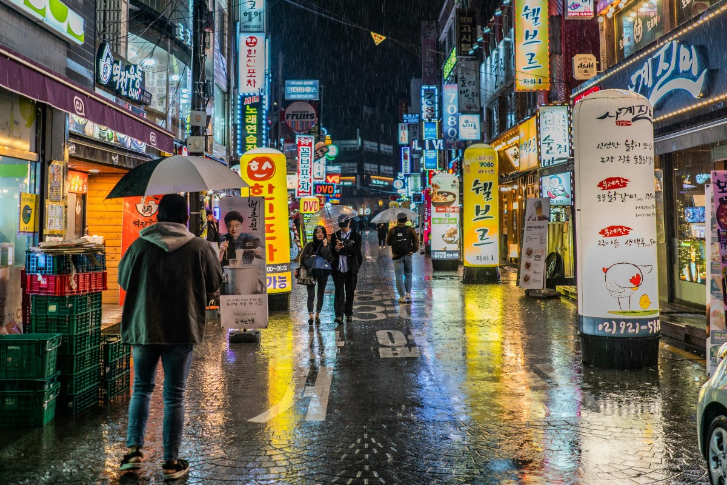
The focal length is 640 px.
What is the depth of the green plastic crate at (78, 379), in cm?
613.7
